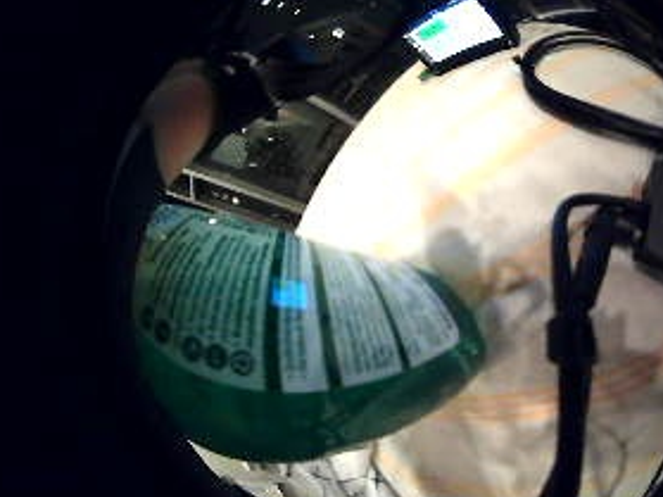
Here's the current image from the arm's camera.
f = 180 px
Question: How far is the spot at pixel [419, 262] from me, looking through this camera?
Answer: 12.5 centimetres

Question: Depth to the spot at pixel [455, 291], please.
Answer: 9.4 centimetres

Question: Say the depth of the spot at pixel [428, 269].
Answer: 11.6 centimetres

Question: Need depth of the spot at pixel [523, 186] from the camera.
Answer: 5.8 centimetres

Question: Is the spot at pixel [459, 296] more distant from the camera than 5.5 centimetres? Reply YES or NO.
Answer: YES

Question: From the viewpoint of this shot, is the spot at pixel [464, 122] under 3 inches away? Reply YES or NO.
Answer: NO

